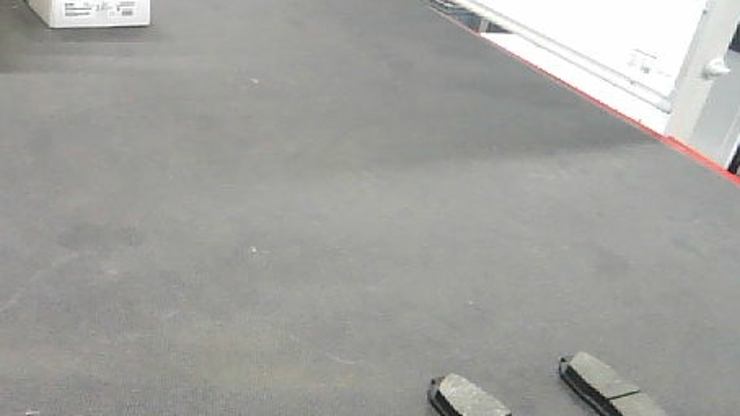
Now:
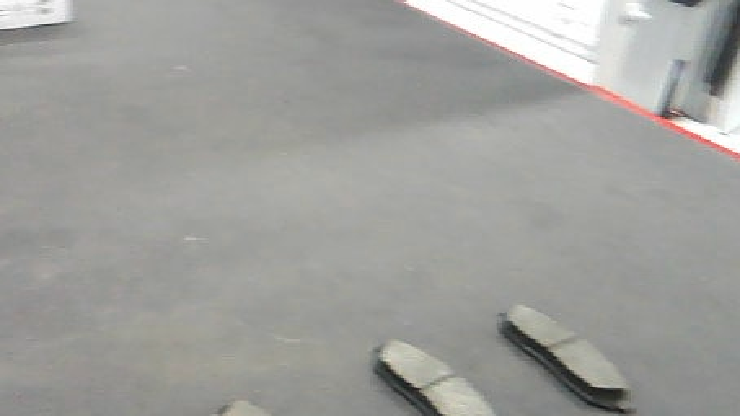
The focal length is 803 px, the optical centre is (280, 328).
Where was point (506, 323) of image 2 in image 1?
[566, 369]
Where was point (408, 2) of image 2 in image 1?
[484, 35]
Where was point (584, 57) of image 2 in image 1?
[658, 107]
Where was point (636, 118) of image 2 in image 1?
[709, 173]
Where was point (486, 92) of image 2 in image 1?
[558, 133]
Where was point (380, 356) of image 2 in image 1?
[437, 388]
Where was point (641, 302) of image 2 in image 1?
[705, 362]
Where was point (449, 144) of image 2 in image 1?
[518, 182]
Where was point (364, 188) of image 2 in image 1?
[430, 217]
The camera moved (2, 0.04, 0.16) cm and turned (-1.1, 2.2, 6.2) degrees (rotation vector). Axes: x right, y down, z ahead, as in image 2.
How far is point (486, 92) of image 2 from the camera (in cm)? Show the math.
In image 1: (558, 133)
Lens distortion: small
Corrected for the turn = (558, 133) rotated by (1.1, -2.2, -6.2) degrees = (502, 92)
Parallax in x = 502 - 486 = 16 px
Pixels from centre = 502 - 280 = 222 px
Depth = (focal length * move right - pixels from centre * move ahead) / parallax = (803 * 2 - 222 * 0.16) / 16 = (1606 - 35.52) / 16 = 1570.48 / 16 = 98.2 cm
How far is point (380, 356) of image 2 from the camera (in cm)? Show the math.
In image 1: (437, 388)
Lens distortion: small
Corrected for the turn = (437, 388) rotated by (1.1, -2.2, -6.2) degrees = (410, 357)
Parallax in x = 410 - 380 = 30 px
Pixels from centre = 410 - 280 = 130 px
Depth = (focal length * move right - pixels from centre * move ahead) / parallax = (803 * 2 - 130 * 0.16) / 30 = (1606 - 20.8) / 30 = 1585.2 / 30 = 52.8 cm
